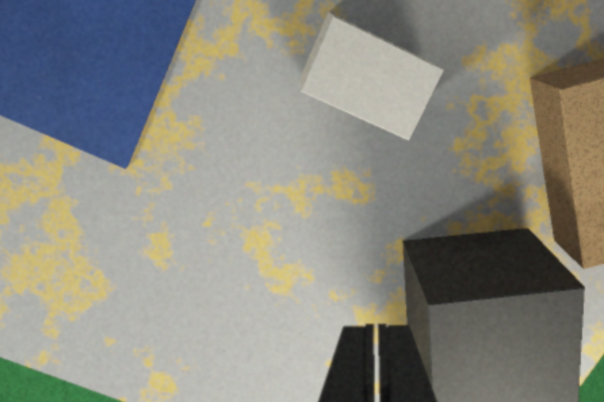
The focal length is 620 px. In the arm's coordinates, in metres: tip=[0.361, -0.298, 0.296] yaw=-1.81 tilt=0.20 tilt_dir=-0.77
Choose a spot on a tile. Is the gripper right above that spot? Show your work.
Tile: at (65, 50)
Where the gripper would land: (330, 118)
Gap right in the picture ≈ -0.141 m
Gap up in the picture ≈ 0.043 m
Picture right, in the arm's axes = (cos(yaw), sin(yaw)) = (cos(-1.81), sin(-1.81)) = (-0.237, -0.972)
Picture up, in the arm's axes = (-sin(yaw), cos(yaw)) = (0.972, -0.237)
Move = gap right * picture right + gap up * picture up = -0.141 * (-0.237, -0.972) + 0.043 * (0.972, -0.237) = (0.075, 0.127) m
New position = tip + move = (0.361, -0.298) + (0.075, 0.127) = (0.436, -0.171) m
Length of the move = sqrt(0.075^2 + 0.127^2) = 0.147 m
Lined up (within 0.02 m)? 0.147 >= 0.02, so no
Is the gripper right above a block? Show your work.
Block: at (369, 76)
Where the gripper would land: (330, 118)
Gap right in the picture ≈ 0.018 m
Gap up in the picture ≈ 0.031 m
Picture right, in the arm's axes = (cos(yaw), sin(yaw)) = (cos(-1.81), sin(-1.81)) = (-0.237, -0.972)
Picture up, in the arm's axes = (-sin(yaw), cos(yaw)) = (0.972, -0.237)
Move = gap right * picture right + gap up * picture up = 0.018 * (-0.237, -0.972) + 0.031 * (0.972, -0.237) = (0.026, -0.025) m
New position = tip + move = (0.361, -0.298) + (0.026, -0.025) = (0.387, -0.323) m
Length of the move = sqrt(0.026^2 + (-0.025)^2) = 0.036 m
Lined up (within 0.02 m)? 0.036 >= 0.02, so no
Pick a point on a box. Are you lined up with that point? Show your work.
Box: at (497, 337)
Where the gripper would land: (330, 118)
Gap right in the picture ≈ 0.080 m
Gap up in the picture ≈ -0.102 m
Picture right, in the arm's axes = (cos(yaw), sin(yaw)) = (cos(-1.81), sin(-1.81)) = (-0.237, -0.972)
Picture up, in the arm's axes = (-sin(yaw), cos(yaw)) = (0.972, -0.237)
Move = gap right * picture right + gap up * picture up = 0.080 * (-0.237, -0.972) + (-0.102) * (0.972, -0.237) = (-0.118, -0.054) m
New position = tip + move = (0.361, -0.298) + (-0.118, -0.054) = (0.243, -0.352) m
Length of the move = sqrt((-0.118)^2 + (-0.054)^2) = 0.130 m
Lined up (within 0.02 m)? 0.130 >= 0.02, so no
